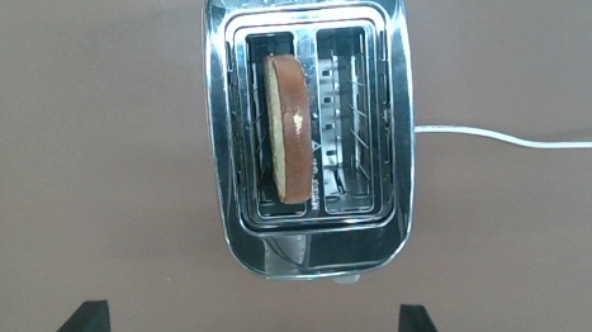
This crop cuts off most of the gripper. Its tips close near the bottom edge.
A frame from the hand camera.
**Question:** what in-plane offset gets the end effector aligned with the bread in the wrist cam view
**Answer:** Roughly 9 mm to the right and 68 mm up.

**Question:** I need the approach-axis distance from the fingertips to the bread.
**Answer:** 161 mm ahead.

